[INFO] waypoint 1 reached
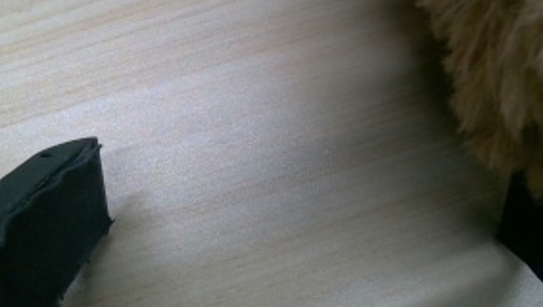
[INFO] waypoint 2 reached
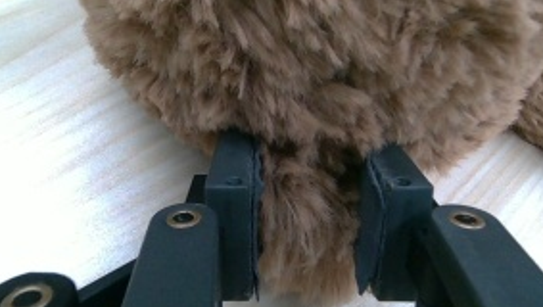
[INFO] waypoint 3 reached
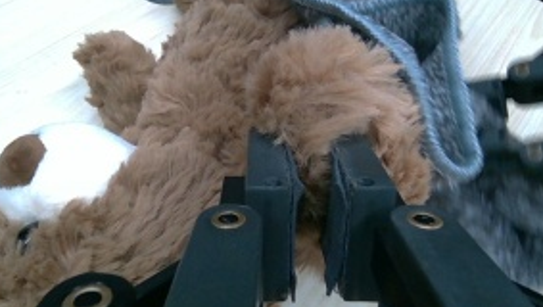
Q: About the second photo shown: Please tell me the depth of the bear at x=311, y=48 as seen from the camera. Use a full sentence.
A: From the lens, the bear at x=311, y=48 is about 0.077 m away.
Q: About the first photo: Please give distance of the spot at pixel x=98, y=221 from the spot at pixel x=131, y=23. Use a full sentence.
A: The 3D distance between the spot at pixel x=98, y=221 and the spot at pixel x=131, y=23 comes to 0.071 m.
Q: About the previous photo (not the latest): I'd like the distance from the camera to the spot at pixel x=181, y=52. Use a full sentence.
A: Along the camera's viewing axis, the spot at pixel x=181, y=52 is 0.081 m out.
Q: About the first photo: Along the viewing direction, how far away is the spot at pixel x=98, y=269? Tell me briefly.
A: The depth of the spot at pixel x=98, y=269 is 0.095 m.
